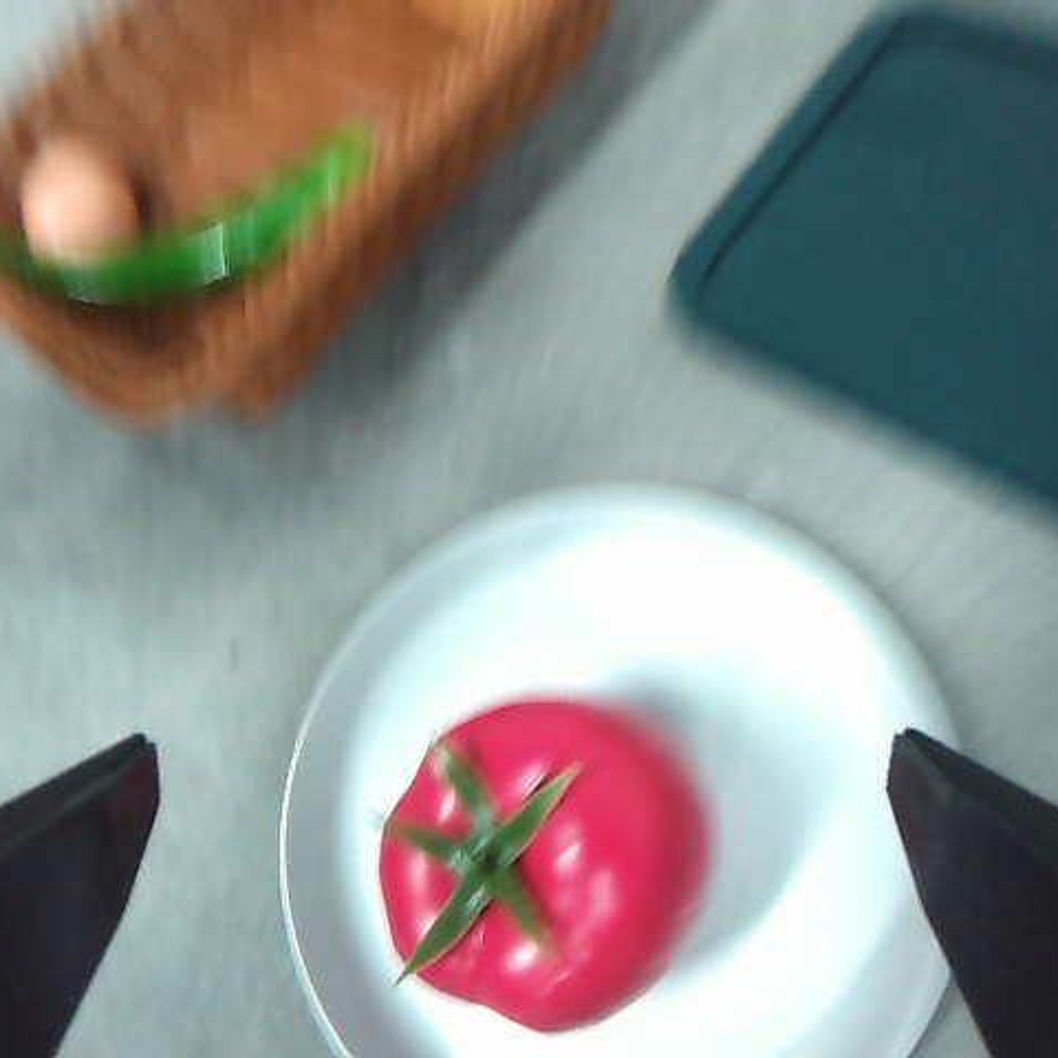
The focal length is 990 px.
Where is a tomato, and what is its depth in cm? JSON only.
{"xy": [545, 843], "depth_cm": 22.1}
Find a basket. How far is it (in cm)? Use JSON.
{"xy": [208, 93], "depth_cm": 44.9}
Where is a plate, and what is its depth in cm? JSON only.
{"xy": [677, 605], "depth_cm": 29.4}
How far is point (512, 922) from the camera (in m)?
0.219
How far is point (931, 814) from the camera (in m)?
0.110
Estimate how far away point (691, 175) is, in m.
0.362
